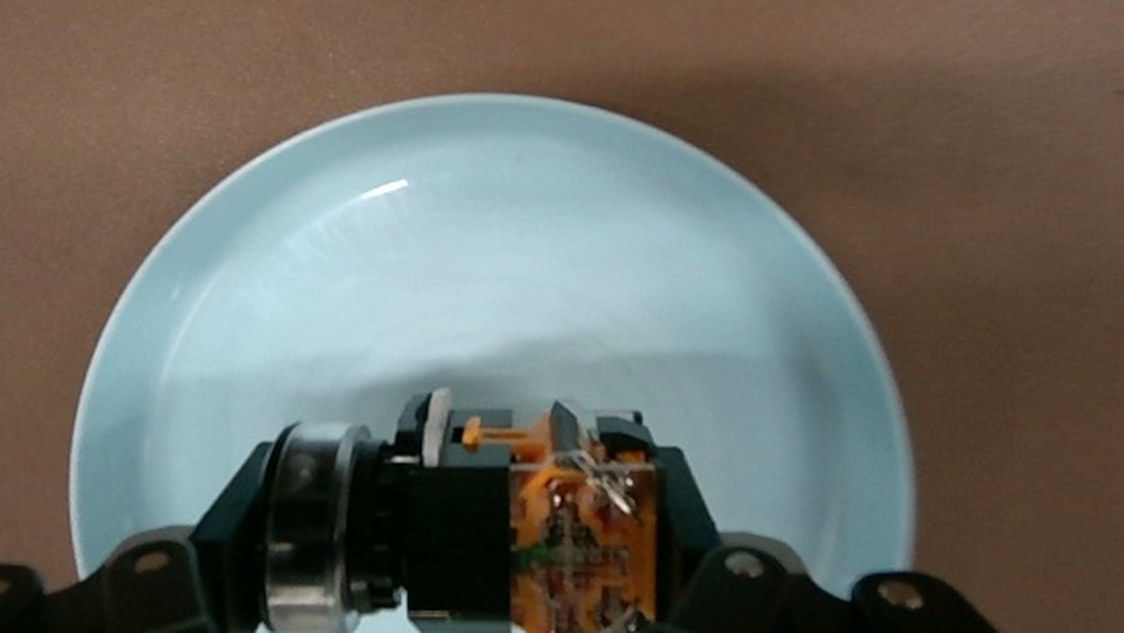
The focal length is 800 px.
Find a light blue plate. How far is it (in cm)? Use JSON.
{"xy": [523, 252], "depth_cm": 17.9}
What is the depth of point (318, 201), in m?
0.18
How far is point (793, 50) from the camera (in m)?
0.18
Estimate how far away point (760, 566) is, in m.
0.11
